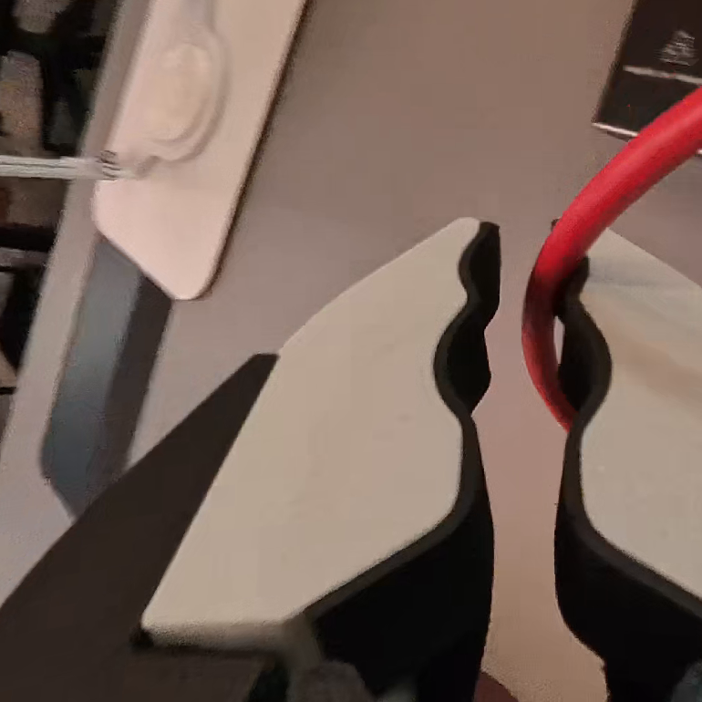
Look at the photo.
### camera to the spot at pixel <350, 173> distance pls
approximately 37.5 centimeters

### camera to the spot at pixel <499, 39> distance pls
approximately 30.3 centimeters

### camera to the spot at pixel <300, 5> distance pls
approximately 40.5 centimeters

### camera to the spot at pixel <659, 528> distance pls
approximately 6.8 centimeters

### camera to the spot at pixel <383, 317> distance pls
approximately 10.2 centimeters

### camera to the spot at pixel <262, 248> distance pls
approximately 42.8 centimeters

